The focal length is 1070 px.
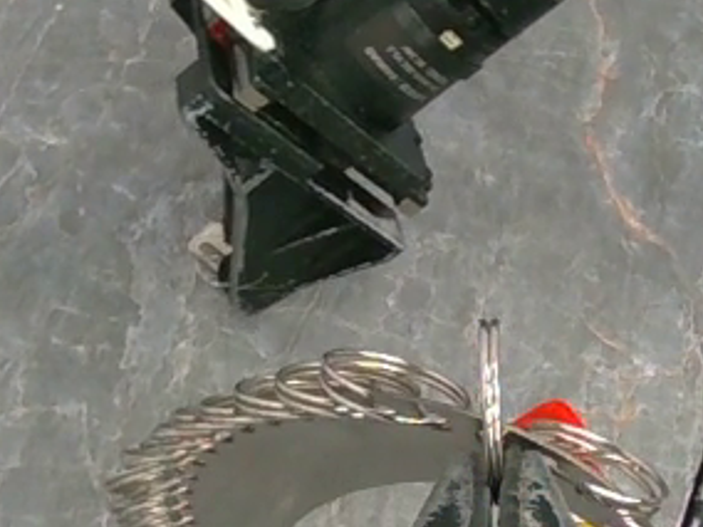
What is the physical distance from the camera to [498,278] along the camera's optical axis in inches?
19.92

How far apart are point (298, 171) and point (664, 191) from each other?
10.09 inches

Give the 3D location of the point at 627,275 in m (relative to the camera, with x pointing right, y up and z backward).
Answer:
(0.136, -0.006, -0.516)

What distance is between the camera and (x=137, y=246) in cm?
48.7

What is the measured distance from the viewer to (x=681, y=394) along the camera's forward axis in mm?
488

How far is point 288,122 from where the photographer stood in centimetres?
35.9

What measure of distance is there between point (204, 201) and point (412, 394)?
356mm

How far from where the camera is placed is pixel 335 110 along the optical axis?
1.169ft

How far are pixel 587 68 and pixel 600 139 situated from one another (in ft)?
0.153

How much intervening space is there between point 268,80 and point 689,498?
270mm

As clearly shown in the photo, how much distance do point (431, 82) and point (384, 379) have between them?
0.218m

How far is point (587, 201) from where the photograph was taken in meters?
0.535

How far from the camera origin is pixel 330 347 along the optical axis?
476 millimetres

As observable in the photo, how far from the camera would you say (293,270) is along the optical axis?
16.72 inches

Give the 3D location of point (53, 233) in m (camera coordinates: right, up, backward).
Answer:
(-0.125, 0.012, -0.484)

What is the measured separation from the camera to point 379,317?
486 millimetres

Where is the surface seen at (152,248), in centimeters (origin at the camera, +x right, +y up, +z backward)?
(-8.5, 0.6, -48.7)

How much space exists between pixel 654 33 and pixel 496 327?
0.226m
